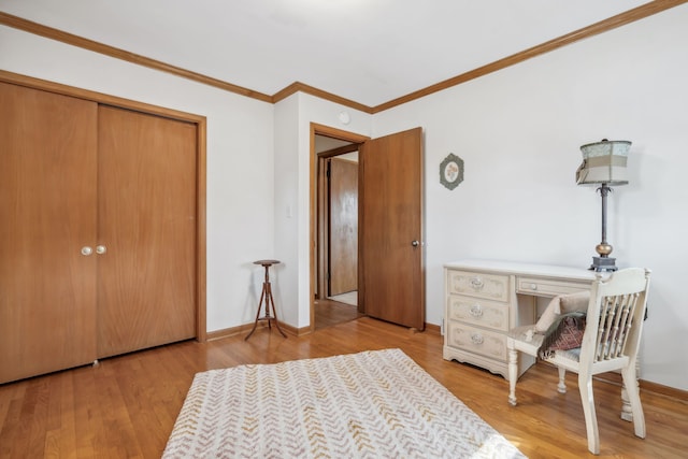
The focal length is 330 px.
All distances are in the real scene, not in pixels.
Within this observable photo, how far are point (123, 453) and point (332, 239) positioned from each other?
365 cm

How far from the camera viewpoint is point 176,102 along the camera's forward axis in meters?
2.94

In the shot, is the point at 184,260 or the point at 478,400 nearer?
the point at 478,400

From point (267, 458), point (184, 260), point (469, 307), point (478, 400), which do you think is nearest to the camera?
point (267, 458)

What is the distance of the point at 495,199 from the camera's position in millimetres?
2914

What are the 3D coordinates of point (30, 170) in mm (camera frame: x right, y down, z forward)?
(-2176, -411, 2287)

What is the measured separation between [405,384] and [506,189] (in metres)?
1.81

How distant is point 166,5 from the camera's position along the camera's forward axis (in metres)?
2.10

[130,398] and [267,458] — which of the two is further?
[130,398]

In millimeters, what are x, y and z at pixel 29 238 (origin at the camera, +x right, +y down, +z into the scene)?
(-2185, 60, 2289)

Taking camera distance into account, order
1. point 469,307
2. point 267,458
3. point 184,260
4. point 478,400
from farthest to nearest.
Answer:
point 184,260 → point 469,307 → point 478,400 → point 267,458

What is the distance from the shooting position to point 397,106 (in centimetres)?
370

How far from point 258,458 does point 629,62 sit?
328cm

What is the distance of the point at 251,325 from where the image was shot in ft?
11.2

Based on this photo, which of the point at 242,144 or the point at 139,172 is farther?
the point at 242,144

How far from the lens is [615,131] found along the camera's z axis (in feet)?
7.48

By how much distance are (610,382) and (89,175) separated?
4.06 meters

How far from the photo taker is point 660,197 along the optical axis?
212cm

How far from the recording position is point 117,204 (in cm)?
269

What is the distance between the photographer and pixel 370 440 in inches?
65.3

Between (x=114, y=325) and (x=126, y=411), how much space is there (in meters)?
1.00

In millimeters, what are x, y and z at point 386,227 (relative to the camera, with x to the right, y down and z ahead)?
(473, -24, 3666)

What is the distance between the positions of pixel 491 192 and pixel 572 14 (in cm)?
135
